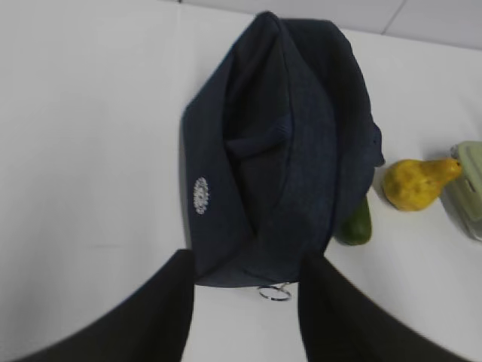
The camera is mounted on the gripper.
The horizontal offset in the image from the tool tip to the bag fabric at 283,137 is 0.024 m to the right.
Relative to the end effector, the cucumber at 354,231 falls on the right.
In the pointing direction, the distance still to close between the jaws and the cucumber at 354,231 is 0.253 m.
Measured along the approach axis, the fingertips are short of the bag fabric at 283,137 by 0.137 m.
